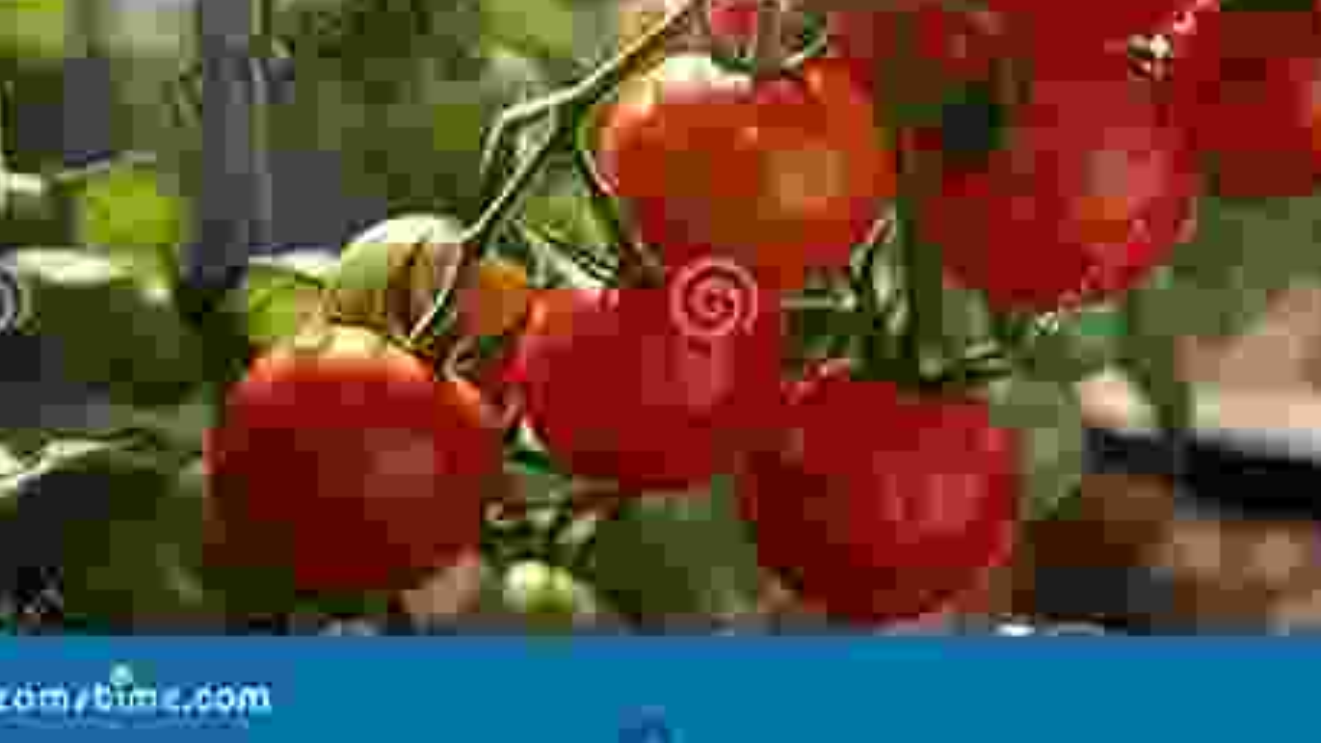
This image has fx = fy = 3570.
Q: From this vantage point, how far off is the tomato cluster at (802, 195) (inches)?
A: 30.7in.
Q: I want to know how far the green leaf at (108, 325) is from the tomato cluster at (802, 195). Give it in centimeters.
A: 18.7cm.
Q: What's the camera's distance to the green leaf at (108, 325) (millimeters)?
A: 854mm.
